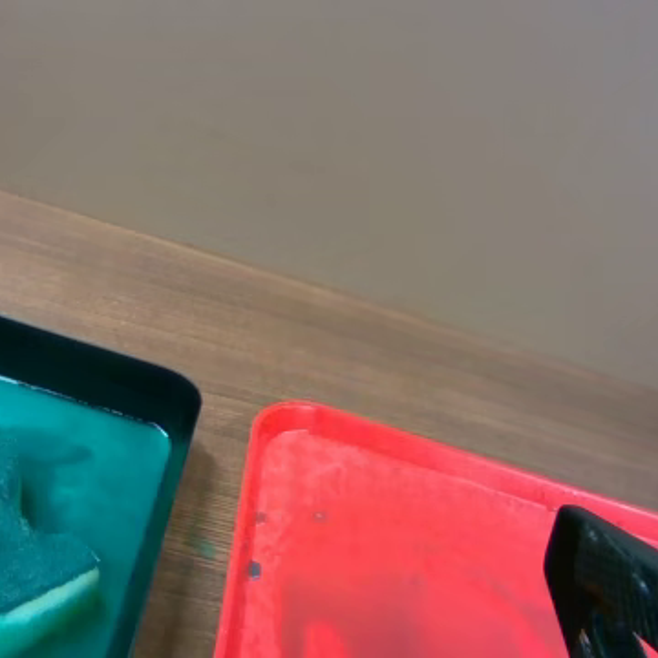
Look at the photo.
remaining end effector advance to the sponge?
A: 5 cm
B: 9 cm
B
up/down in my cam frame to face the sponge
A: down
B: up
A
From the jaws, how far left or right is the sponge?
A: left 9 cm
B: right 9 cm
A
